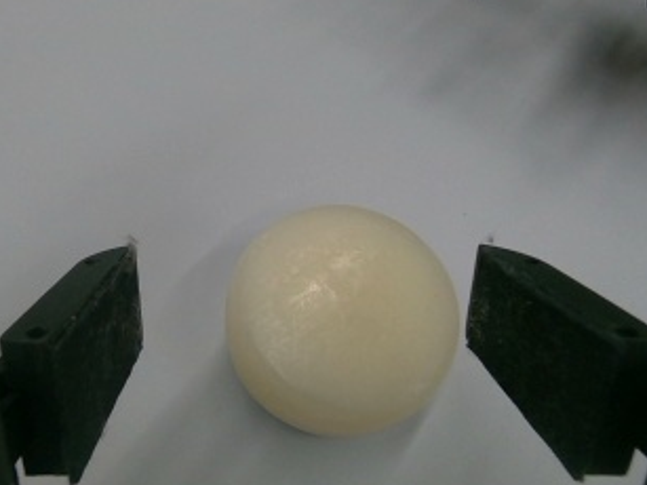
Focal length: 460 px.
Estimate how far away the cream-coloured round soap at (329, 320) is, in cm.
13.1
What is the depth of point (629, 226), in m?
0.182
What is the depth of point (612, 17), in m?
0.255
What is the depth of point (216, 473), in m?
0.133
